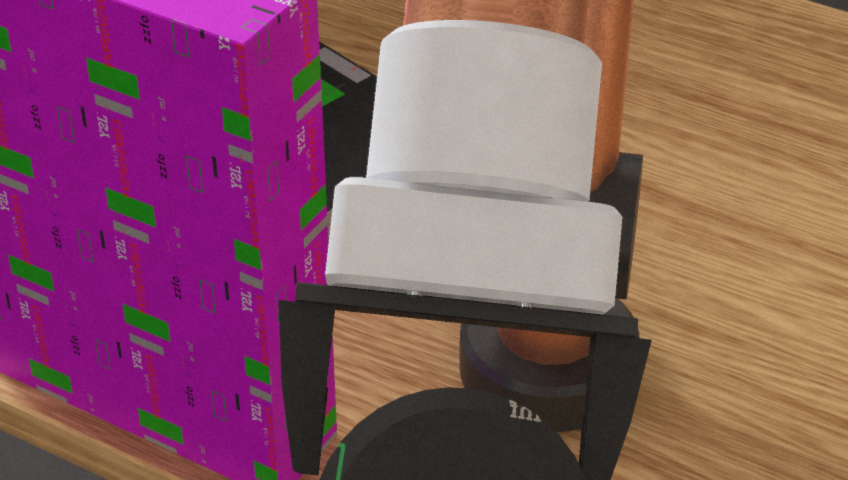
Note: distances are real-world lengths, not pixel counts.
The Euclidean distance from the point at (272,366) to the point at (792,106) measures 49.1 centimeters.
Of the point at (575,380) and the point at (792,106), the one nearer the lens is the point at (575,380).
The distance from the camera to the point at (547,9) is 55.9 centimeters.
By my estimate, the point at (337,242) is 55.1 centimeters from the camera.
